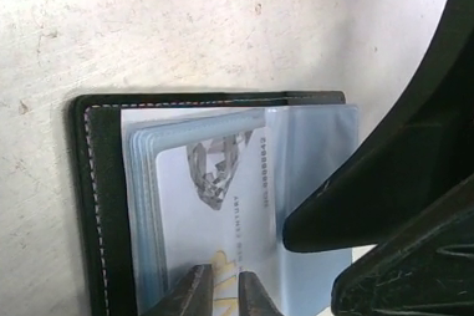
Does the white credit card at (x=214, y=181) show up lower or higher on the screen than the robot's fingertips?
higher

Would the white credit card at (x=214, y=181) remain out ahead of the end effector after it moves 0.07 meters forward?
no

